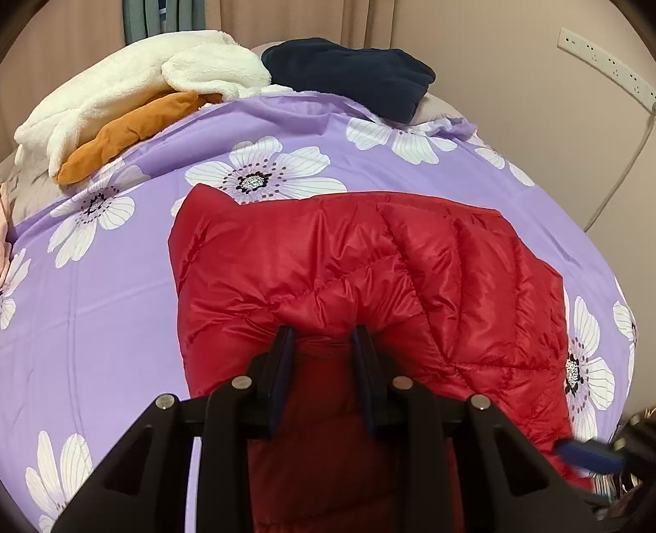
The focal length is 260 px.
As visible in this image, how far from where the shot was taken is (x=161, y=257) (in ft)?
0.85

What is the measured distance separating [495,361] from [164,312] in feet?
0.90

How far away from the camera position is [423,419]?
0.06m

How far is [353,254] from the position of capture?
0.475 feet

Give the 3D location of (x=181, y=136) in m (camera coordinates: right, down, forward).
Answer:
(-0.302, -0.271, 0.431)

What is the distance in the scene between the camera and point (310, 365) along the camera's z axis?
0.395ft

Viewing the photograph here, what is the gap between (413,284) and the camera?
5.61 inches

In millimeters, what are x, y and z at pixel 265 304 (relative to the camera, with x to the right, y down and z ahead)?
(-32, 19, 130)

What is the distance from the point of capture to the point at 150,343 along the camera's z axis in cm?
19.9

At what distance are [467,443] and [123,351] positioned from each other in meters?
0.28

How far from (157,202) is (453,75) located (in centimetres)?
128.8

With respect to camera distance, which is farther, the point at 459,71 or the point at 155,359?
the point at 459,71

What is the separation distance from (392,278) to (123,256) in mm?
315

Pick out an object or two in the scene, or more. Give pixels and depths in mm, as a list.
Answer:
- red jacket (369, 263): 145 mm
- bed (116, 323): 206 mm

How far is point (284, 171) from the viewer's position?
0.37 metres

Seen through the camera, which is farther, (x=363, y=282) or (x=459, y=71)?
(x=459, y=71)

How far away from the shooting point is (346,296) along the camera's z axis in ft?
0.45

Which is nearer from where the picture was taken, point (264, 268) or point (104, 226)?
point (264, 268)
